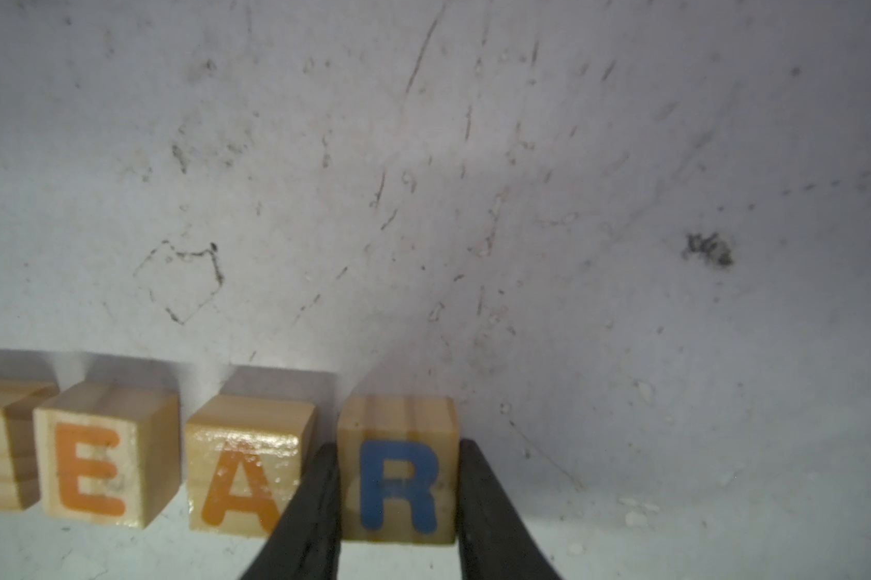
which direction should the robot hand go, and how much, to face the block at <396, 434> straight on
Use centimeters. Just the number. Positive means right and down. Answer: [+0.0, -1.7]
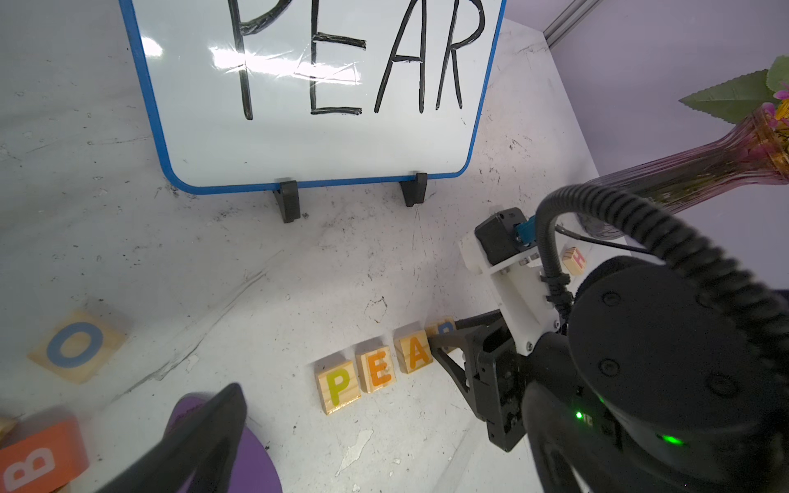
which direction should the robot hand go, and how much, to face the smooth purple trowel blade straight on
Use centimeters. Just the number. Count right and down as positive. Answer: [-8.5, +11.5]
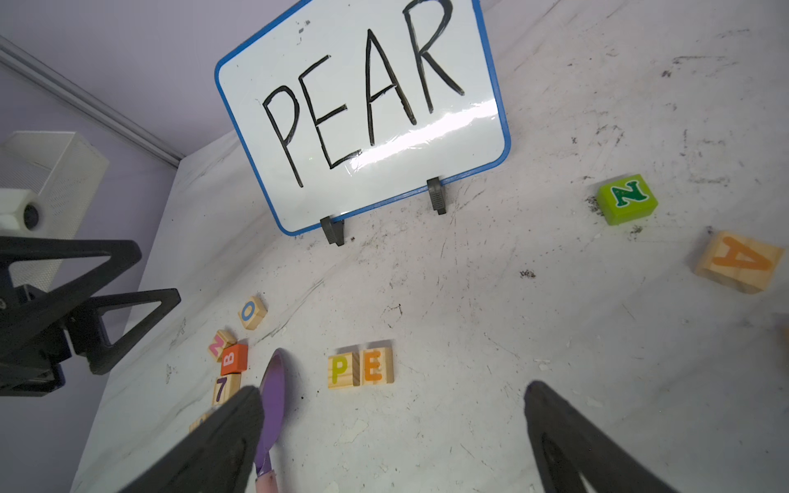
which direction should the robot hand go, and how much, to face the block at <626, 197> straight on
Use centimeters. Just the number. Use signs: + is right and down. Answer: [+18.9, -1.8]
